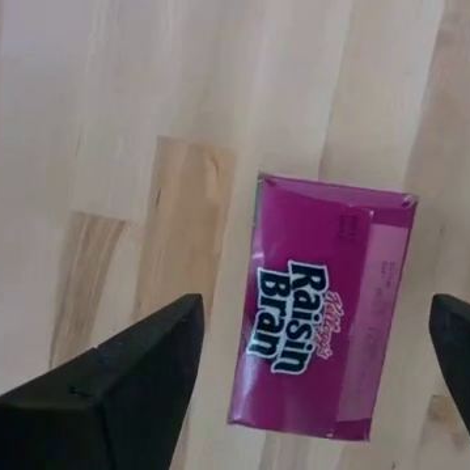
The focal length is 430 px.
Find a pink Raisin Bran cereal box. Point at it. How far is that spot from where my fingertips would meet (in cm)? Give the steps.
Where the fingertips would meet: at (319, 312), depth: about 11.0 cm
Pink Raisin Bran cereal box: at (330, 228), depth: about 11.0 cm
Ahead = object depth - fingertip depth = 11.0 - 11.0 = 0.0 cm
Right of the fingertips: about 0.3 cm
Down from the fingertips: about -2.2 cm
Distance = sqrt(ahead^2 + right^2 + down^2) = sqrt(0.0^2 + 0.3^2 + (-2.2)^2) = 2.2 cm
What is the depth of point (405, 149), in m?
0.228
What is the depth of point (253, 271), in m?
0.112
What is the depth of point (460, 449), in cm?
25.3
